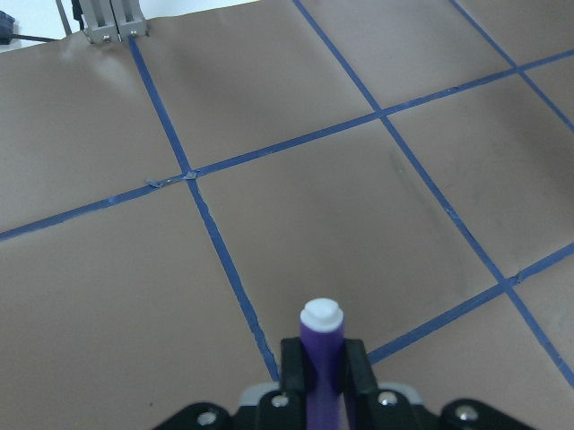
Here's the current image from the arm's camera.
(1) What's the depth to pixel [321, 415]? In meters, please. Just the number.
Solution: 0.107
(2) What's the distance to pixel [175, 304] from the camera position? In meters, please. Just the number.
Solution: 0.367
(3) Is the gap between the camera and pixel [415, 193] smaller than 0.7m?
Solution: yes
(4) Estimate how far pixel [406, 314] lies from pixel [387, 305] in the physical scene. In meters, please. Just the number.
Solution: 0.019
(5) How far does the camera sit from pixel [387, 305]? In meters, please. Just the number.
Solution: 0.392
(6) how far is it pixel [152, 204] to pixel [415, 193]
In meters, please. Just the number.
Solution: 0.277
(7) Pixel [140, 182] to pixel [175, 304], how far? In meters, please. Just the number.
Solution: 0.133
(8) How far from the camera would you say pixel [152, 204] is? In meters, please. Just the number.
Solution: 0.409
